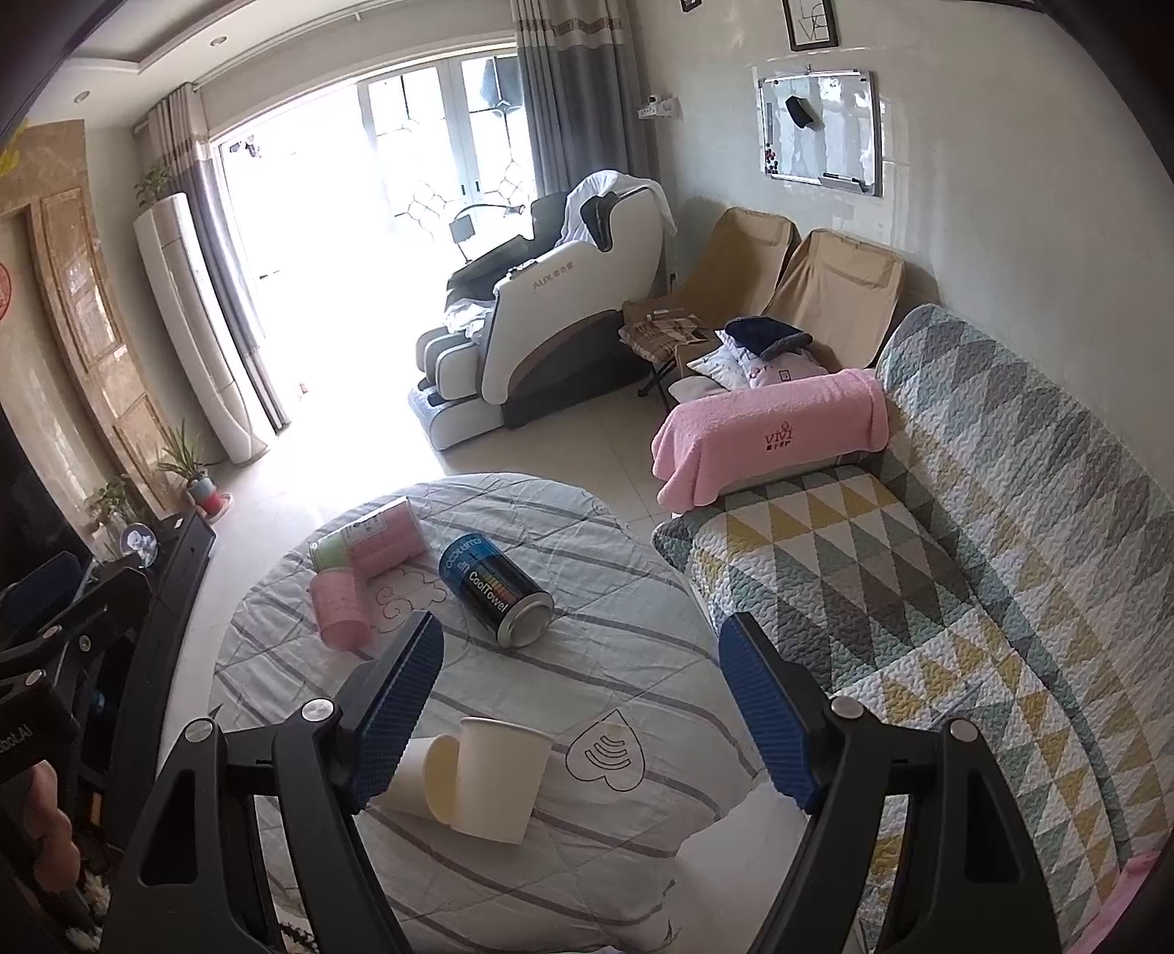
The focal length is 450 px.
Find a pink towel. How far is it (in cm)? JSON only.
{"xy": [715, 442], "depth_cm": 90.5}
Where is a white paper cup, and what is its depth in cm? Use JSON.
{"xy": [503, 756], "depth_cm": 27.7}
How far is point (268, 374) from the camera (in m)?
2.289
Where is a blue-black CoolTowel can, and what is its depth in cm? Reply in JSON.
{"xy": [495, 588], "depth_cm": 39.2}
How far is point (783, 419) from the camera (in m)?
0.925
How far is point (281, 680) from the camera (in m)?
0.391
